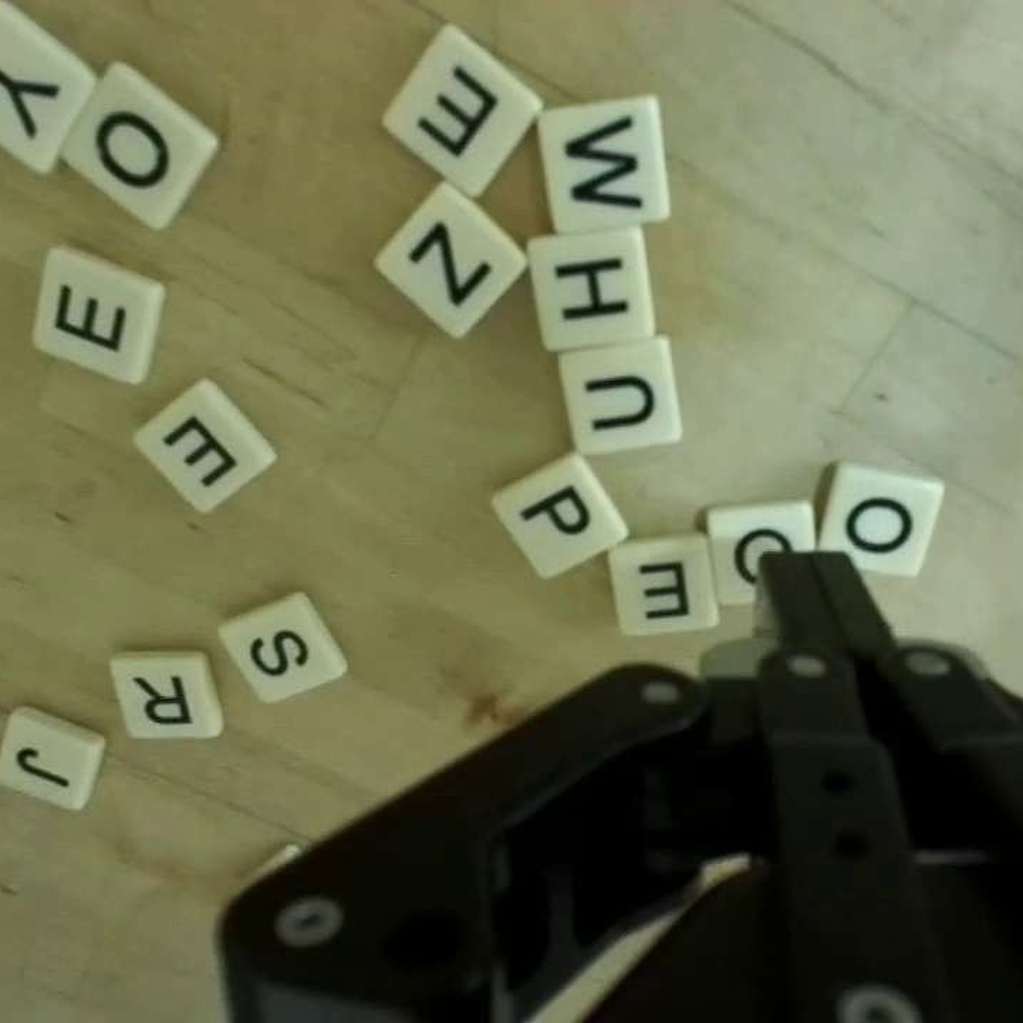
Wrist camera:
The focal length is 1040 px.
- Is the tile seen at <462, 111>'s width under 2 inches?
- yes
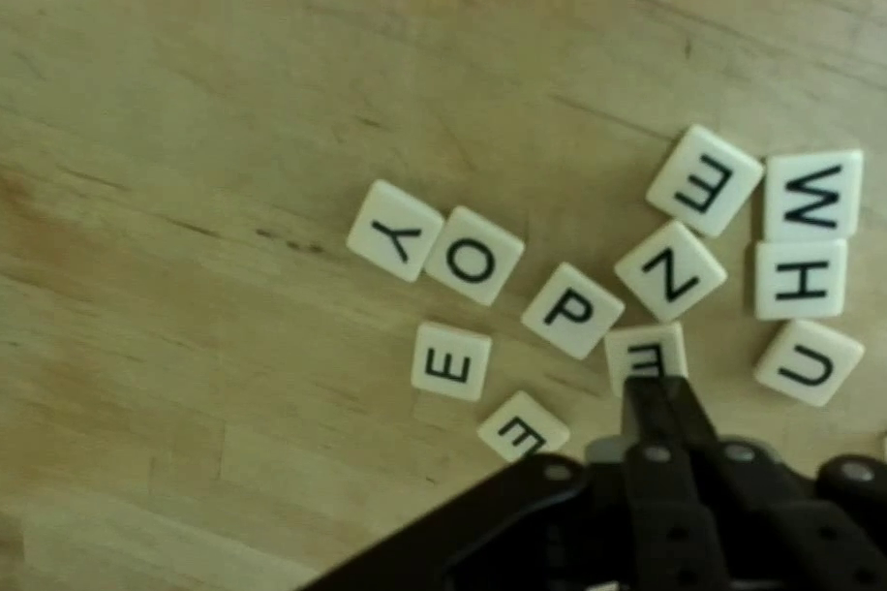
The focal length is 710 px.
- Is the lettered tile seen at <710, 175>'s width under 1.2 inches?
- yes
